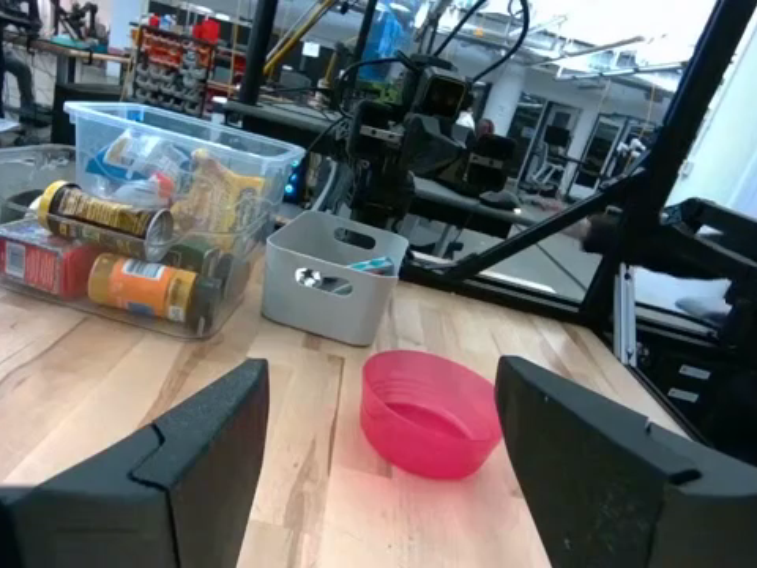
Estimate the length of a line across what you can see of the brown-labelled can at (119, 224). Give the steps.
Physical size ≈ 11.6 cm
Opposite edges: (39, 203), (168, 238)
Size in pixels = √((168 − 39)² + (238 − 203)²) = 134 px
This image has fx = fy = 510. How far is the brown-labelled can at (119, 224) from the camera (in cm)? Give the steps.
Distance = focal length × physical size ÷ size in pixels = 510 × 11.6 ÷ 134 = 44.1 cm
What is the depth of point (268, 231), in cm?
72.3
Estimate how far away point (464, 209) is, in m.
1.189
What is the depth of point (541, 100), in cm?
410.0
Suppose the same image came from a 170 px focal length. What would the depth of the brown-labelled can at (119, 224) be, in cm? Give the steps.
Distance = focal length × physical size ÷ size in pixels = 170 × 11.6 ÷ 134 = 14.7 cm
